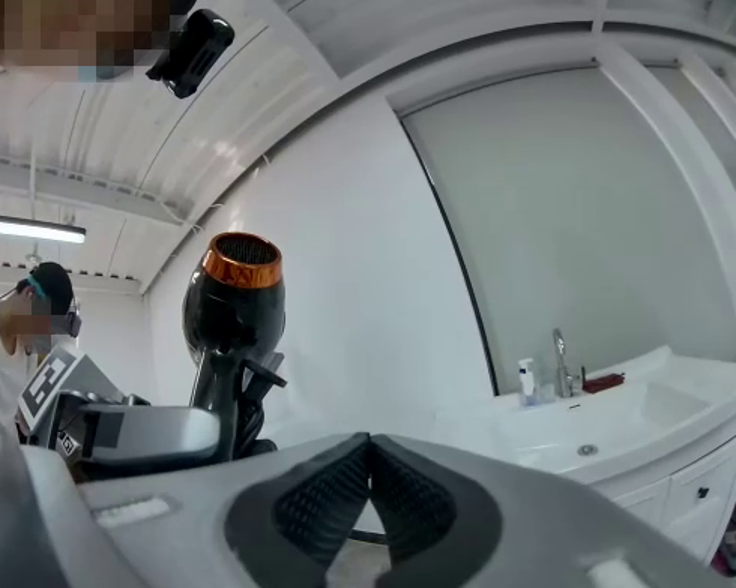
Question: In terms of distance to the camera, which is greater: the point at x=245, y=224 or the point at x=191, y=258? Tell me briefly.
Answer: The point at x=191, y=258 is the more distant one.

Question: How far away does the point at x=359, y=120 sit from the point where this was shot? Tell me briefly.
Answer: Depth: 1.31 m.

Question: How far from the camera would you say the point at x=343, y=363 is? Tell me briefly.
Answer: 1.10 m, roughly.

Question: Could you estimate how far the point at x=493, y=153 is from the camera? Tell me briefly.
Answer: Roughly 1.08 m from the viewpoint.

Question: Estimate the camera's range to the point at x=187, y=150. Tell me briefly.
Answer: The point at x=187, y=150 sits about 1.41 m away.

